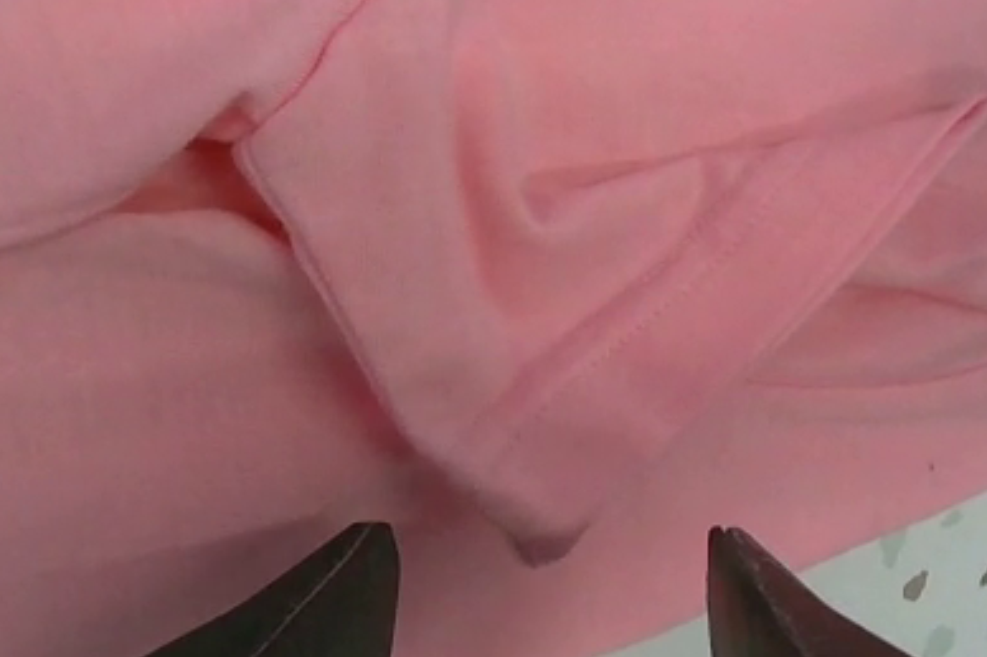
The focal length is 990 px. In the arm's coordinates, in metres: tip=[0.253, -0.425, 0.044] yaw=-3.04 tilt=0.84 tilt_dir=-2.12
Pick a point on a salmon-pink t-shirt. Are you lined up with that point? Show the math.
Salmon-pink t-shirt: at (554, 173)
Spot straight below the gripper: (504, 523)
Gap right in the image: about 0.021 m
Gap up in the image: about 0.055 m
Image right, in the arm's axes = (cos(yaw), sin(yaw)) = (cos(-3.04), sin(-3.04)) = (-0.995, -0.101)
Image up, in the arm's axes = (-sin(yaw), cos(yaw)) = (0.101, -0.995)
Move = gap right * image right + gap up * image up = 0.021 * (-0.995, -0.101) + 0.055 * (0.101, -0.995) = (-0.015, -0.057) m
Goal = tip + move = (0.253, -0.425) + (-0.015, -0.057) = (0.238, -0.482) m
Length of the move = sqrt((-0.015)^2 + (-0.057)^2) = 0.059 m
Lined up (within 0.02 m)? 0.059 >= 0.02, so no
